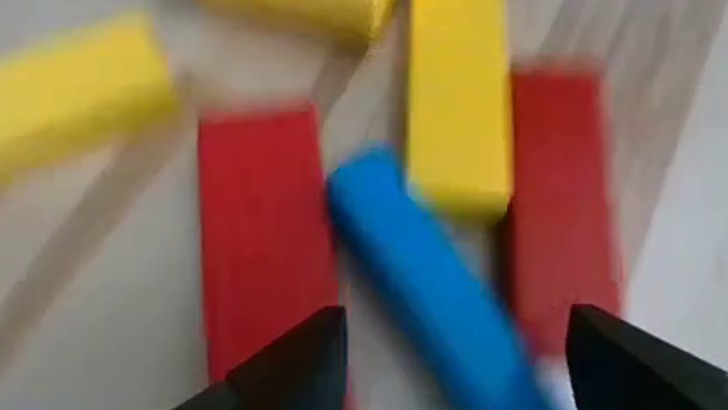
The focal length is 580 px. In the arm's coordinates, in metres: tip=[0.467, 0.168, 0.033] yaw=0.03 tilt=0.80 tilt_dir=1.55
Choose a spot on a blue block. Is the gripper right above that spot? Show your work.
Blue block: pixel (439, 311)
Where the gripper would land: (451, 343)
Gap right in the picture ≈ -0.003 m
Gap up in the picture ≈ 0.006 m
Picture right, in the arm's axes = (cos(yaw), sin(yaw)) = (cos(0.03), sin(0.03)) = (1.000, 0.030)
Picture up, in the arm's axes = (-sin(yaw), cos(yaw)) = (-0.030, 1.000)
Move = gap right * picture right + gap up * picture up = -0.003 * (1.000, 0.030) + 0.006 * (-0.030, 1.000) = (-0.003, 0.006) m
Target = tip + move = (0.467, 0.168) + (-0.003, 0.006) = (0.464, 0.174) m
Distance to move = sqrt((-0.003)^2 + 0.006^2) = 0.007 m
Lined up (within 0.02 m)? 0.007 < 0.02, so yes
